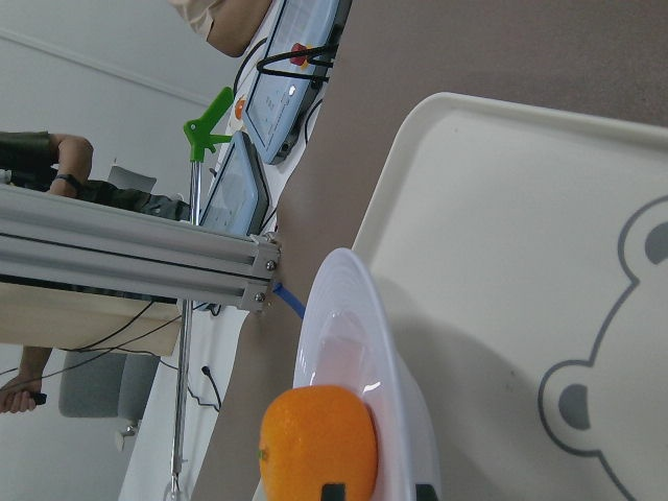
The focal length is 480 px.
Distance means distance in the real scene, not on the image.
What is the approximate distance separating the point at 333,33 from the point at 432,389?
45.8 cm

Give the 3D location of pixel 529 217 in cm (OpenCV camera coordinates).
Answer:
(9.0, -1.4, 22.1)

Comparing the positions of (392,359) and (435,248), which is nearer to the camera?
(392,359)

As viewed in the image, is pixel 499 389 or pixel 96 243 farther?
pixel 96 243

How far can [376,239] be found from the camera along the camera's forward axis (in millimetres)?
318

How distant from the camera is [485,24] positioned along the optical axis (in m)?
0.286

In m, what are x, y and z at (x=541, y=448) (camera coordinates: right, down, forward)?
(0.083, 0.080, 0.192)

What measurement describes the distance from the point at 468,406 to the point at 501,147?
0.129m

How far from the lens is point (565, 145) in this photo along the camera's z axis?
0.694ft

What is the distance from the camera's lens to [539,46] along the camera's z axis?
245 mm

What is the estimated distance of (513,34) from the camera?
261mm

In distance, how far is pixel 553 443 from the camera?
0.189m

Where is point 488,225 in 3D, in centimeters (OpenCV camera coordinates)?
(7.7, -1.1, 24.1)

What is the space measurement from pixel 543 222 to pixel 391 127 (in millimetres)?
159

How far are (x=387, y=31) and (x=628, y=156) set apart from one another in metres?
0.250

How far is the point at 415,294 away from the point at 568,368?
9.8 cm

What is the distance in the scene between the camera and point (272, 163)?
65.0 cm

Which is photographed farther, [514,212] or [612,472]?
[514,212]

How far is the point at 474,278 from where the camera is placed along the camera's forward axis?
0.241 metres

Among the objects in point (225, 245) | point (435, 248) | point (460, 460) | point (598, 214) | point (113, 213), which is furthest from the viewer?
point (225, 245)

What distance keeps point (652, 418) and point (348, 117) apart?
0.311m

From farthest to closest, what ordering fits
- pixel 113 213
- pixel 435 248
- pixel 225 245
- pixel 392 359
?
pixel 225 245
pixel 113 213
pixel 435 248
pixel 392 359

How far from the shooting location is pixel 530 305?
21.1 centimetres
